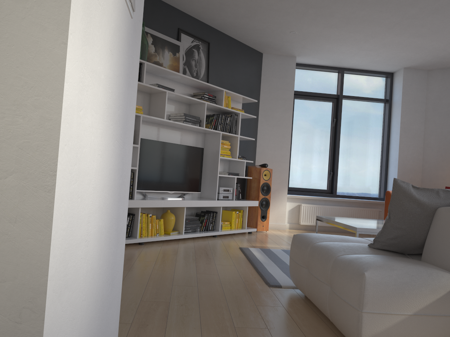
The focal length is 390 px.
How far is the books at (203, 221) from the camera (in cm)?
525.5
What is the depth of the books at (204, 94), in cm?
537.7
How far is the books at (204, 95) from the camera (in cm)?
537.2
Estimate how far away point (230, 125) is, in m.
5.727
